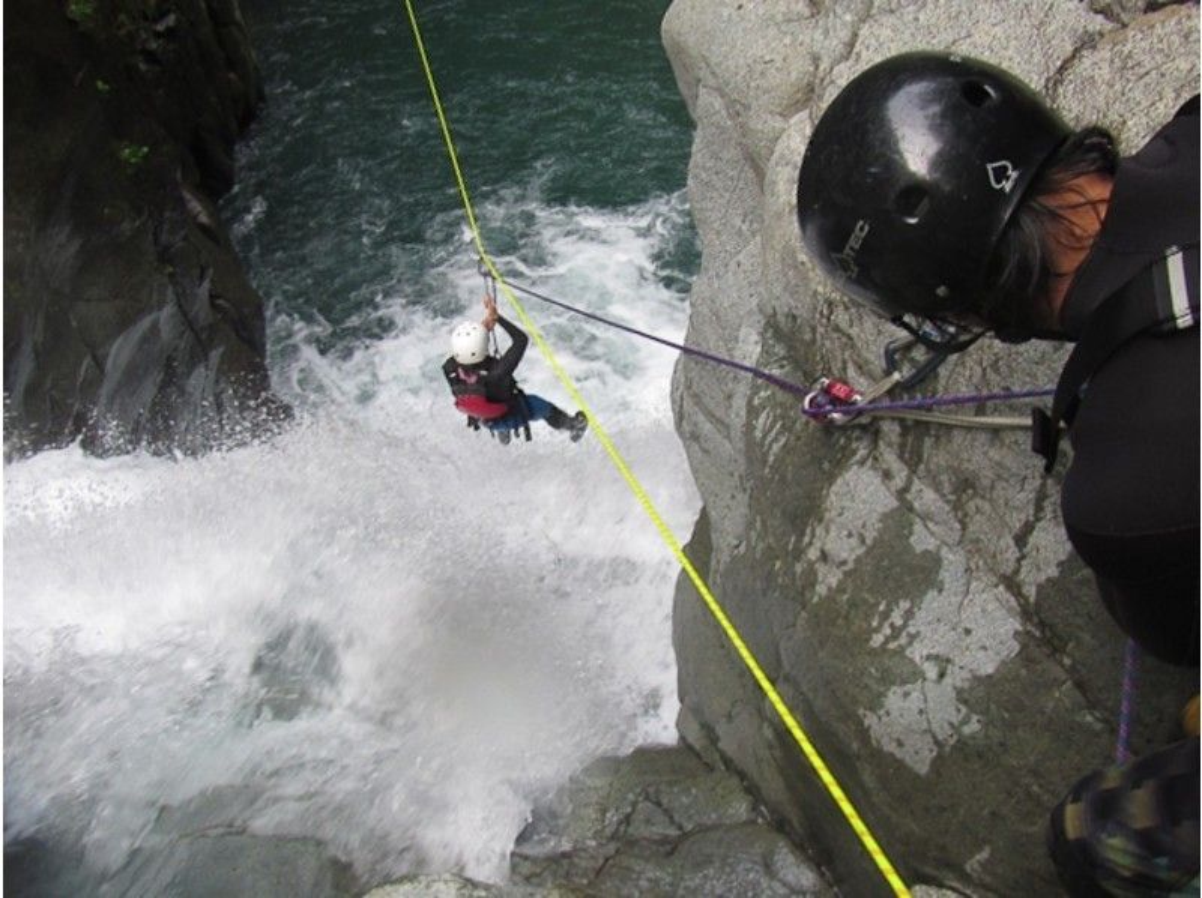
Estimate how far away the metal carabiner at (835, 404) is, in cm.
332.4
